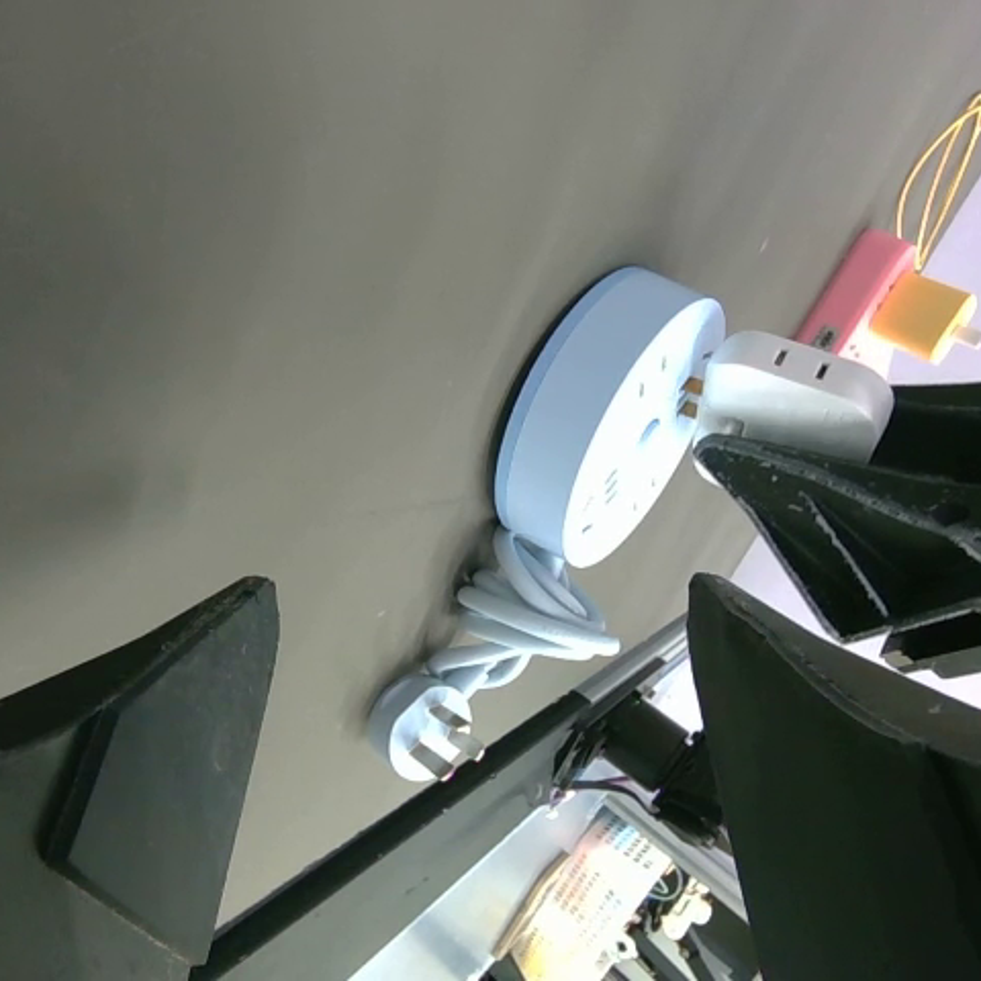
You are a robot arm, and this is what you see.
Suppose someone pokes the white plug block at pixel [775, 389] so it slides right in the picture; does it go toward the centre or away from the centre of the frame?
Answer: away from the centre
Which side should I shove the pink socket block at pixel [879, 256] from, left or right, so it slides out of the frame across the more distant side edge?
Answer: right
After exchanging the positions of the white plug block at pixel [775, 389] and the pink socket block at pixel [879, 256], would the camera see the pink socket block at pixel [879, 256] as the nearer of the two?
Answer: yes
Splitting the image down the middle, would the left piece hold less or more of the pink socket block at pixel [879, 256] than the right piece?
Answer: less
